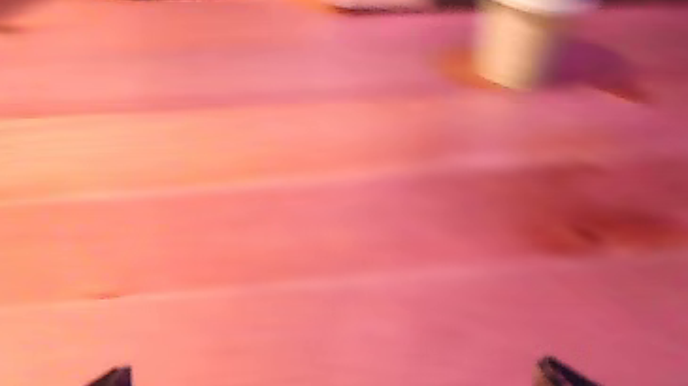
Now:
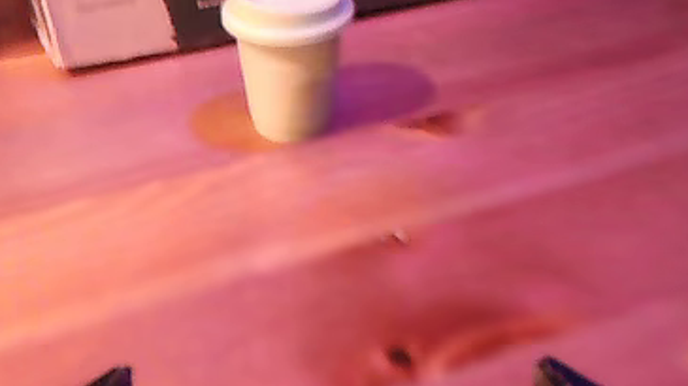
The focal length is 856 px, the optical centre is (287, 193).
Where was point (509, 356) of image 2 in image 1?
[668, 251]
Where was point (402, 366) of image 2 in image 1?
[588, 240]
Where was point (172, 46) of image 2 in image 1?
[428, 4]
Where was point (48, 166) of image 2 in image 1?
[329, 74]
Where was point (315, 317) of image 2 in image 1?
[525, 202]
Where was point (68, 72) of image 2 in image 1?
[339, 12]
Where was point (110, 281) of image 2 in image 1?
[377, 155]
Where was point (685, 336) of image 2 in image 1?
out of view
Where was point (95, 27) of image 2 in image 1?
out of view
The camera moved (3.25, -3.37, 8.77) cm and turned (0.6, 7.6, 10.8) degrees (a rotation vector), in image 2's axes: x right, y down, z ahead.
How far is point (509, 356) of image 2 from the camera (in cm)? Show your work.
In image 1: (668, 251)
Lens distortion: small
Corrected for the turn = (668, 251) rotated by (-0.6, -7.6, -10.8) degrees = (544, 198)
Shift in y = 198 − 356 = -158 px
Pixels from centre = 198 − 193 = 5 px
Depth = (focal length × move down − pixels from centre × move ahead) ÷ shift = (856 × (-3.37) − 5 × 8.77) ÷ (-158) = (-2884.72 − 43.85) ÷ (-158) = -2928.57 ÷ (-158) = 18.5 cm
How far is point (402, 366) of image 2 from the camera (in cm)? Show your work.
In image 1: (588, 240)
Lens distortion: small
Corrected for the turn = (588, 240) rotated by (-0.6, -7.6, -10.8) degrees = (470, 202)
Shift in y = 202 − 366 = -164 px
Pixels from centre = 202 − 193 = 9 px
Depth = (focal length × move down − pixels from centre × move ahead) ÷ shift = (856 × (-3.37) − 9 × 8.77) ÷ (-164) = (-2884.72 − 78.93) ÷ (-164) = -2963.65 ÷ (-164) = 18.1 cm
